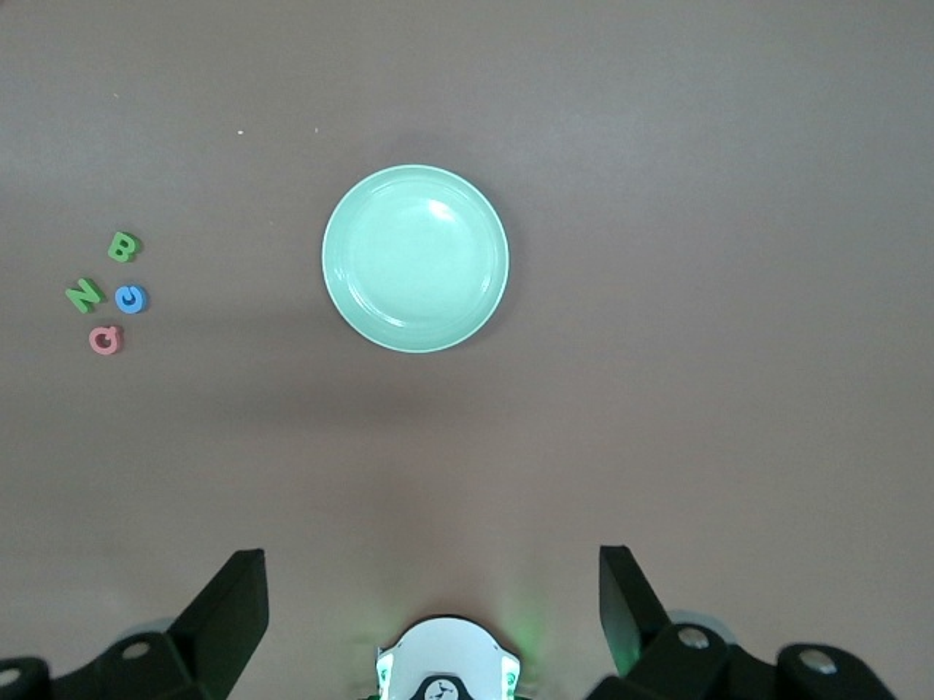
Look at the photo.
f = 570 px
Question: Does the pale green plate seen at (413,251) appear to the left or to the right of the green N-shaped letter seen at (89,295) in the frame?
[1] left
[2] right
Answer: [2] right

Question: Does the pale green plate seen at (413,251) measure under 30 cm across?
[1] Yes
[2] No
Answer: [1] Yes

